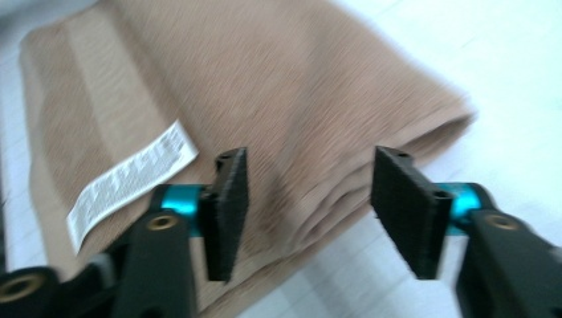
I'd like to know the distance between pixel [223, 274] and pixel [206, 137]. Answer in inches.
roughly 4.2 inches
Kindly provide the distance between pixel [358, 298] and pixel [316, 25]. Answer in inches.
roughly 6.3 inches
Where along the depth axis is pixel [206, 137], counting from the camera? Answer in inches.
roughly 6.7 inches
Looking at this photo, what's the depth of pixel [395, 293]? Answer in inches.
roughly 4.9 inches
